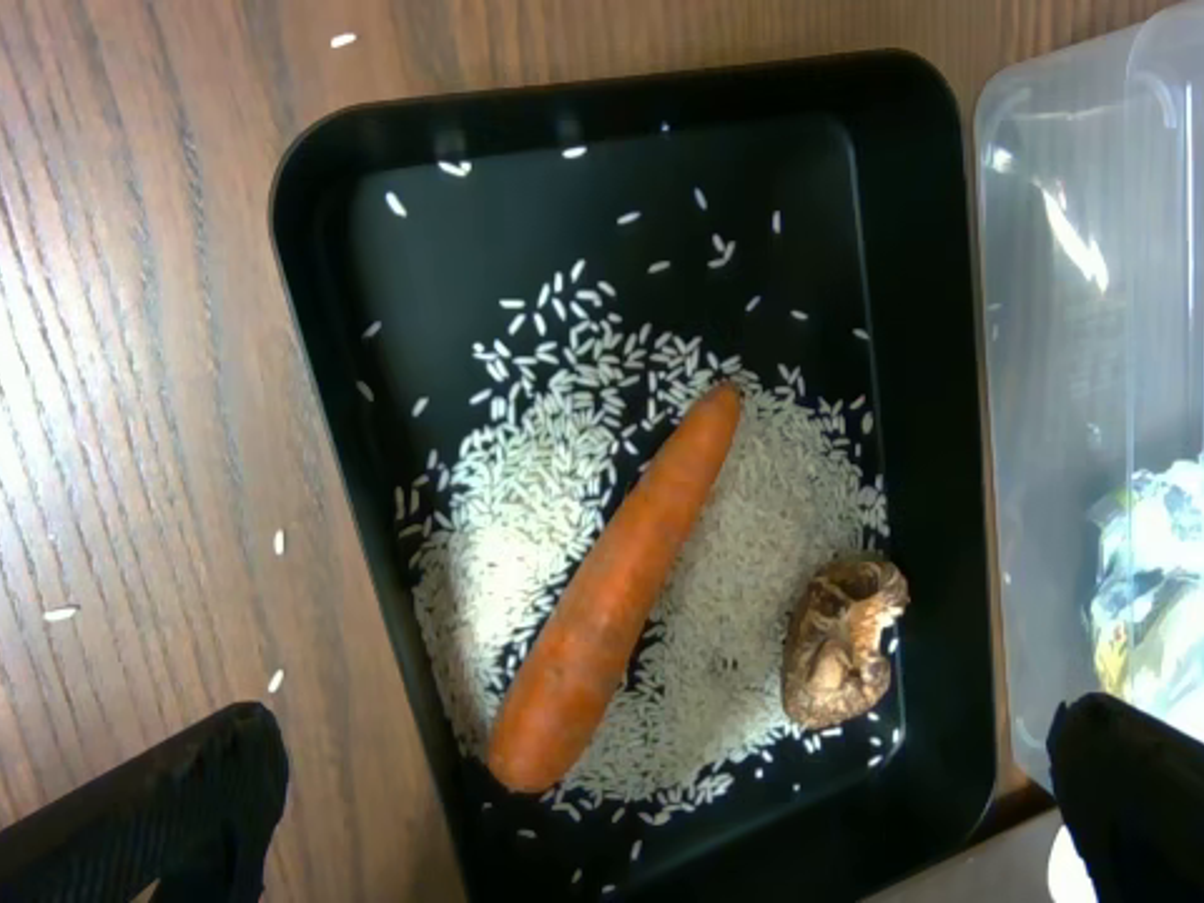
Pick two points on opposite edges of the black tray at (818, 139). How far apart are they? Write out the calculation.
Physical size ≈ 19.0 cm
Edge pixels: (360, 527), (978, 463)
Apparent size = √((978 − 360)² + (527 − 463)²) = 621 px
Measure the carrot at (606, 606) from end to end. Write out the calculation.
Physical size ≈ 13.4 cm
Edge pixels: (511, 789), (723, 385)
Apparent size = √((723 − 511)² + (789 − 385)²) = 456 px
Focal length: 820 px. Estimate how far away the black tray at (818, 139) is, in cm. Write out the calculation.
Distance = focal length × physical size ÷ apparent size = 820 × 19.0 ÷ 621 = 25.1 cm
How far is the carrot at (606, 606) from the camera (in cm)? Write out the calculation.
Distance = focal length × physical size ÷ apparent size = 820 × 13.4 ÷ 456 = 24.1 cm
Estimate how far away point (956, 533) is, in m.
0.277
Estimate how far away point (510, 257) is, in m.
0.226
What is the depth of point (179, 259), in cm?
19.6
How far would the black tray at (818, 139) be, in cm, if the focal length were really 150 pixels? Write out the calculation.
Distance = focal length × physical size ÷ apparent size = 150 × 19.0 ÷ 621 = 4.6 cm
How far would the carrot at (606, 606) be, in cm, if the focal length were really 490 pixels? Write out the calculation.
Distance = focal length × physical size ÷ apparent size = 490 × 13.4 ÷ 456 = 14.4 cm
